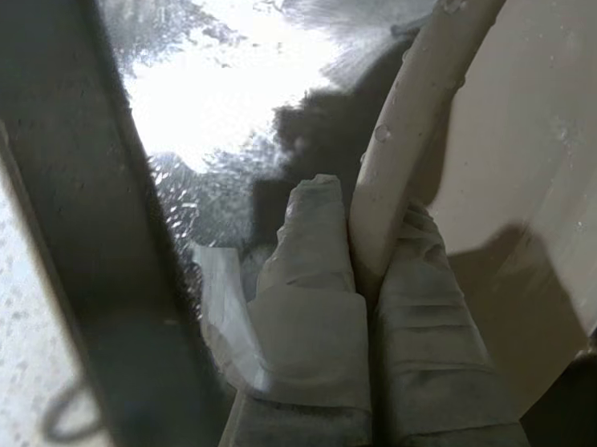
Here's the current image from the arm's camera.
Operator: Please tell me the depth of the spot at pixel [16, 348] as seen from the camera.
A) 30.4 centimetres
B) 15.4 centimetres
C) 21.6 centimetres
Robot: C)
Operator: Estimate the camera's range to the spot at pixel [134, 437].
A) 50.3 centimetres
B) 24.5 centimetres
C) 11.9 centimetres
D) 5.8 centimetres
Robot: B)
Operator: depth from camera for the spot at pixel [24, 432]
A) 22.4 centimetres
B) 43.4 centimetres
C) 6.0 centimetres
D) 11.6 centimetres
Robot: A)
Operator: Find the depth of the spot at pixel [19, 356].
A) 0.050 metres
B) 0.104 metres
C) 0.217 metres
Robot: C)
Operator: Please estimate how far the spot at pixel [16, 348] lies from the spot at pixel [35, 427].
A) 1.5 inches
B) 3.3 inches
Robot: A)
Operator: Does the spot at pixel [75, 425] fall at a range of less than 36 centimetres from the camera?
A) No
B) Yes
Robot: B)
